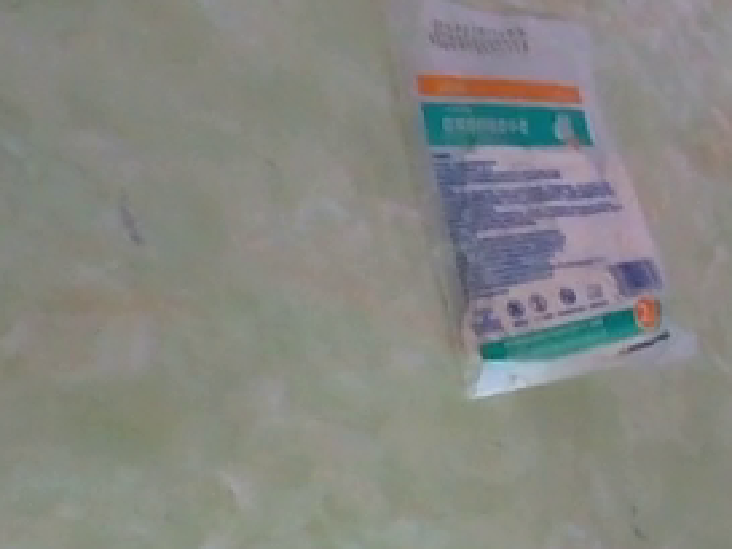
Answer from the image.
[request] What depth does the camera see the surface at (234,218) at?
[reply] 263 mm
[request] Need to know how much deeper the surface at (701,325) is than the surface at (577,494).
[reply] 65 mm
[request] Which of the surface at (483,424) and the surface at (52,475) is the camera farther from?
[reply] The surface at (483,424)
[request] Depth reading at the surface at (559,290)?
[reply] 318 mm
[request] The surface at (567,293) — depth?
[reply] 319 mm
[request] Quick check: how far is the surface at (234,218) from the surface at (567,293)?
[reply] 111 mm
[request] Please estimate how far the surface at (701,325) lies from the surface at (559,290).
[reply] 97 mm
